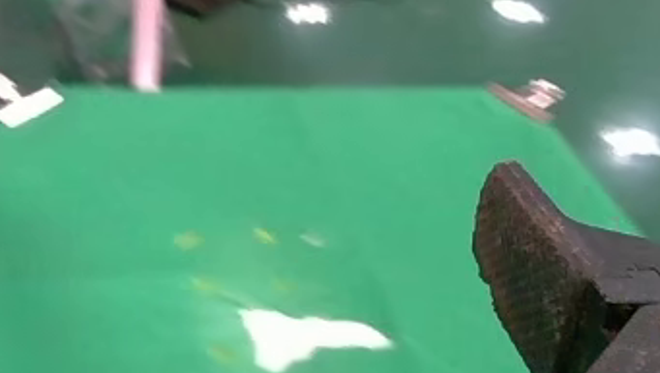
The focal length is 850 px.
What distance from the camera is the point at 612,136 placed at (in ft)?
6.516

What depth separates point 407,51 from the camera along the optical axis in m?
2.142

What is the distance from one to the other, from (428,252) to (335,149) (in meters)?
0.151

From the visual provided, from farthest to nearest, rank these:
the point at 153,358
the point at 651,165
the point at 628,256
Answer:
1. the point at 651,165
2. the point at 153,358
3. the point at 628,256

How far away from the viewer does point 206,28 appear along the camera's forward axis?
2099 mm

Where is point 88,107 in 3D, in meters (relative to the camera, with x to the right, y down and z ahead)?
(-0.242, -0.079, 0.819)

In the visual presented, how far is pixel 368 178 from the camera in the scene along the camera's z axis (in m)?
0.806

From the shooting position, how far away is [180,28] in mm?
2078

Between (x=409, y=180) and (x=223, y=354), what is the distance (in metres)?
0.276

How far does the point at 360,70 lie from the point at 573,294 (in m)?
1.943

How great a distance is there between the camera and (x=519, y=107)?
94.4cm

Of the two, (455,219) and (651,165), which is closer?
(455,219)

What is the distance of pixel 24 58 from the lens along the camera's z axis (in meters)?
1.972

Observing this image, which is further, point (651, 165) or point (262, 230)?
point (651, 165)

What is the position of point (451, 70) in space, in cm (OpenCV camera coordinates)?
(27.8, -27.9, 210.2)

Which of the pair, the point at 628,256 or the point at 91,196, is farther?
the point at 91,196

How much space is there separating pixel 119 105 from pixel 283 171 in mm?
184

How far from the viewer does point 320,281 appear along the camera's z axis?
0.692 meters

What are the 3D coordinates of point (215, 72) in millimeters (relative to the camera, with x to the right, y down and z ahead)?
(-267, -266, 1952)

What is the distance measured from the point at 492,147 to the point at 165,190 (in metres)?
0.331

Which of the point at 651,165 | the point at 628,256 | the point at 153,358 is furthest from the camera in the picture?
the point at 651,165

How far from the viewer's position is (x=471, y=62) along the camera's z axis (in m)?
2.139

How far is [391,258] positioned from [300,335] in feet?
0.396
